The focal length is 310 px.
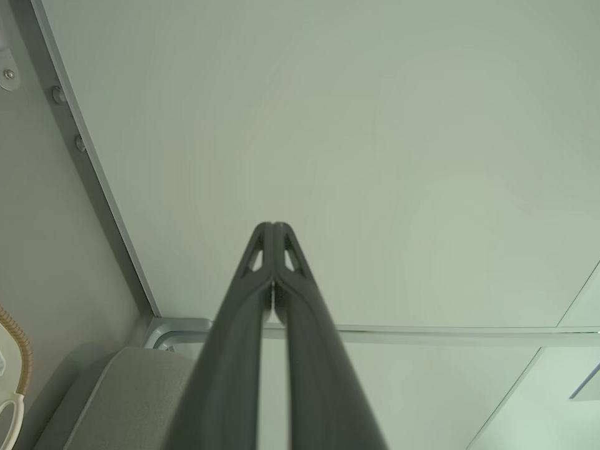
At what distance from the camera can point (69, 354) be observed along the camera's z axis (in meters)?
0.61

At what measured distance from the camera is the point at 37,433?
1.707 ft

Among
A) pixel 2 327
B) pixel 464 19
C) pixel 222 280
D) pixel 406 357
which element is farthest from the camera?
pixel 406 357

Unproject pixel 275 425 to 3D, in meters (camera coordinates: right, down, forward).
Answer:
(-0.096, 0.802, 1.223)

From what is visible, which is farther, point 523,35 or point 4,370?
point 523,35

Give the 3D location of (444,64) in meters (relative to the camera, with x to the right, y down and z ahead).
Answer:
(0.231, -0.257, 0.497)

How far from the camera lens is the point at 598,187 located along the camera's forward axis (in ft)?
1.99

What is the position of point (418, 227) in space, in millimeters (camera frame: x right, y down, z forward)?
(253, 3, 681)

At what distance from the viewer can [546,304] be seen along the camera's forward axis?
2.658 feet

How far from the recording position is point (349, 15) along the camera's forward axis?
464 mm

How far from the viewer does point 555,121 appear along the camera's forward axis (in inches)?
21.23

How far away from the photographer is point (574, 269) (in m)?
0.74

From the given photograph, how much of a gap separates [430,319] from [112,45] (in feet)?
3.13

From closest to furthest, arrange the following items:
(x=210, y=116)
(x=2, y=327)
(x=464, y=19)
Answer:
(x=2, y=327)
(x=464, y=19)
(x=210, y=116)

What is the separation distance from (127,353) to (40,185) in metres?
0.40

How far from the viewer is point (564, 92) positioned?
0.51 metres

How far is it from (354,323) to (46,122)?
88.6 centimetres

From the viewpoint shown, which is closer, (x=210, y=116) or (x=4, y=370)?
(x=4, y=370)

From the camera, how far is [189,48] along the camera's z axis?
484 mm

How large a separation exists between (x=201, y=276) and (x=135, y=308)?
0.29 m

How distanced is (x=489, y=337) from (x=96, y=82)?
3.567 ft

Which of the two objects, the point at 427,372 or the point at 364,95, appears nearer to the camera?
the point at 364,95

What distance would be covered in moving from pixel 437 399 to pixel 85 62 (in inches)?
51.61
